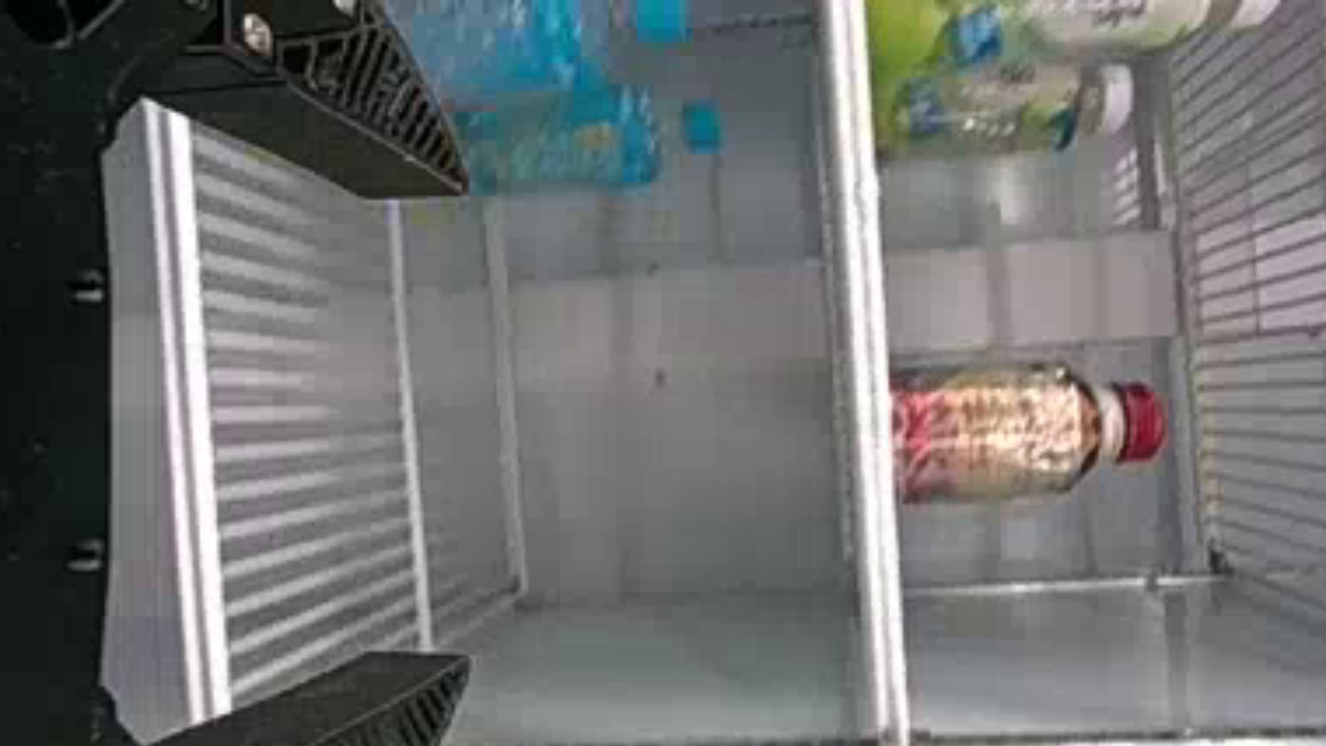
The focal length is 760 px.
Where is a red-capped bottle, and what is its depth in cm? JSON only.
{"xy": [1005, 429], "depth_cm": 33.7}
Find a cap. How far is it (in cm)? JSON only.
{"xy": [1145, 411], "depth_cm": 34.4}
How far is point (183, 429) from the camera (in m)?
0.314
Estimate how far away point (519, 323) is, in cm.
65.4
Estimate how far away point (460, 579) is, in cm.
63.1
